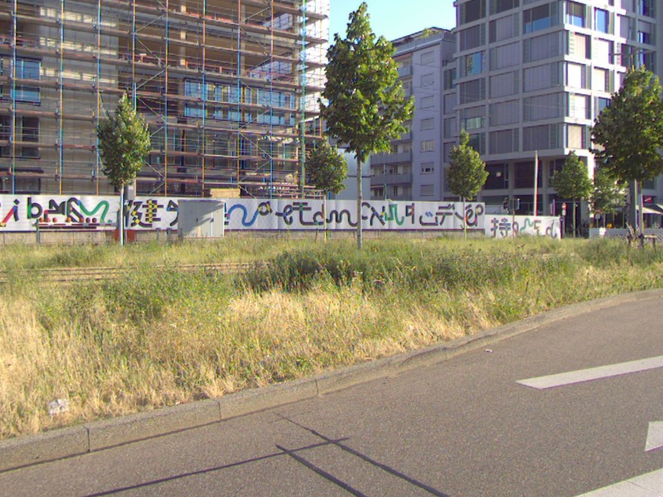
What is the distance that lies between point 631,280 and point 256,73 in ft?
142

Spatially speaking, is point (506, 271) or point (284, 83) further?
point (284, 83)

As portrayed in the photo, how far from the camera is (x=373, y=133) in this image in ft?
41.0

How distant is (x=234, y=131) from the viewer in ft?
168

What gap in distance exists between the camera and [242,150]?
50095 mm

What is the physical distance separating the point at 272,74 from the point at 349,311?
48.2m

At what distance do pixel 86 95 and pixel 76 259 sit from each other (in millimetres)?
28601

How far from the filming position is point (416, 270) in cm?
1123

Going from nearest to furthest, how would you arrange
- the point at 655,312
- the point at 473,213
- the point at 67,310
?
the point at 67,310, the point at 655,312, the point at 473,213

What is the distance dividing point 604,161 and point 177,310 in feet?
52.0

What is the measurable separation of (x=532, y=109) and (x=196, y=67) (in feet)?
133

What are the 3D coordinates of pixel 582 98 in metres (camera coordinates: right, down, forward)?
(26.21, -15.48, 72.63)

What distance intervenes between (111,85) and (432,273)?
124 feet

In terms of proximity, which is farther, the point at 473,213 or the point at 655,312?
the point at 473,213

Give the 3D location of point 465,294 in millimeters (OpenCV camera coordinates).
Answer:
(1849, 620, 9608)

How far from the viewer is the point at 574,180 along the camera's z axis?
44.0m

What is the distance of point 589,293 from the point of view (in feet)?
37.4

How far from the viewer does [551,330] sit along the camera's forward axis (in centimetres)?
853

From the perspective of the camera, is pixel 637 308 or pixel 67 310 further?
pixel 637 308

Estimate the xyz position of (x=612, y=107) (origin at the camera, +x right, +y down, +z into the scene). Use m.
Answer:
(7.89, -3.93, 19.66)

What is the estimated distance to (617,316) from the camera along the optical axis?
971 centimetres

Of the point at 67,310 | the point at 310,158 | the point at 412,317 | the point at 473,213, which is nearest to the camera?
the point at 67,310

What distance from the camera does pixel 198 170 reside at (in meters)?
49.6
